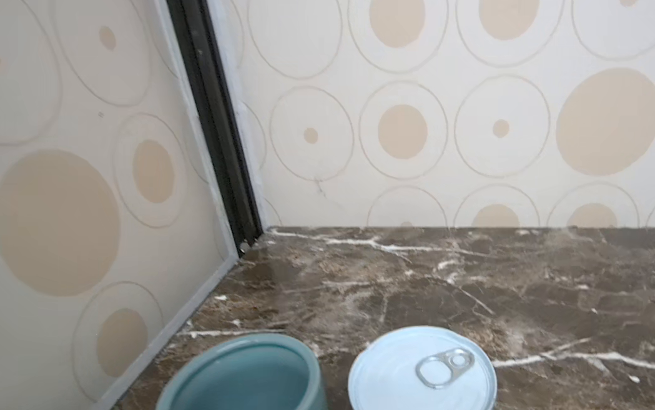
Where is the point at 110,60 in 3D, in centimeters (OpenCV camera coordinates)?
(-18.2, -11.3, 41.9)

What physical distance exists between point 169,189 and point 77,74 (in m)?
0.126

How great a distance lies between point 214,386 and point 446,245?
0.948 feet

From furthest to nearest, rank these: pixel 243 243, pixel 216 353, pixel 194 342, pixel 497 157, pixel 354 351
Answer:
1. pixel 243 243
2. pixel 497 157
3. pixel 194 342
4. pixel 354 351
5. pixel 216 353

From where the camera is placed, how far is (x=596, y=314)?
0.992 feet

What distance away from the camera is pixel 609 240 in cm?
39.7

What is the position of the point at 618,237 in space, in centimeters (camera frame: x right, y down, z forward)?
(30.3, 3.0, 39.7)

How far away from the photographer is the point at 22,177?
336mm

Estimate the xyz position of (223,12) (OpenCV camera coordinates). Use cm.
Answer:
(-10.7, -19.1, 51.5)

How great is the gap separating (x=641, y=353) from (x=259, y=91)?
18.10 inches

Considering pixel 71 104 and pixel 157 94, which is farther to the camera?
pixel 157 94

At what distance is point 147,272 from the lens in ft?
1.440

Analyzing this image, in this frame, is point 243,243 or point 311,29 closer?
point 311,29

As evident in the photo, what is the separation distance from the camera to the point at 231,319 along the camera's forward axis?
1.253ft

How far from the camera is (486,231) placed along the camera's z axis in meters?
0.451

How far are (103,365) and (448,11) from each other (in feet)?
1.473

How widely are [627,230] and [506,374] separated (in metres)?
0.256

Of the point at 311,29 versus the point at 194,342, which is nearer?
the point at 194,342

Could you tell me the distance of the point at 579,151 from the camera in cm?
44.5

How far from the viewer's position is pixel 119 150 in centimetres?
41.9

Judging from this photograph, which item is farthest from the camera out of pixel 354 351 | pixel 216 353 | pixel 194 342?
pixel 194 342

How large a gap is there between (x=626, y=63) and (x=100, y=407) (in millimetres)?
574

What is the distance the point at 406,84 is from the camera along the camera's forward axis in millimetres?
480
